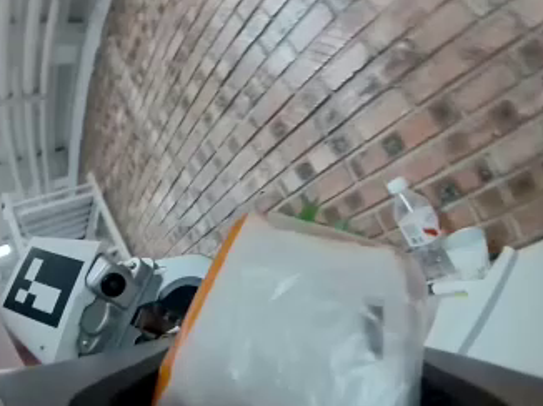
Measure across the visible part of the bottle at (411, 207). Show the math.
Physical span ≈ 12.7 cm
Endpoints: (397, 179), (429, 243)
Span in the image = sqrt((429 - 397)^2 + (243 - 179)^2) = 72 px
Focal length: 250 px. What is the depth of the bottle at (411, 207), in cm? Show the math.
Distance = focal length * physical span / span in the image = 250 * 12.7 / 72 = 44.1 cm
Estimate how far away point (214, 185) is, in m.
0.79
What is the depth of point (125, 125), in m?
1.04
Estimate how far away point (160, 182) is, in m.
0.99
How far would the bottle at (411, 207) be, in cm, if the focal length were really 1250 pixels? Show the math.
Distance = focal length * physical span / span in the image = 1250 * 12.7 / 72 = 220.5 cm
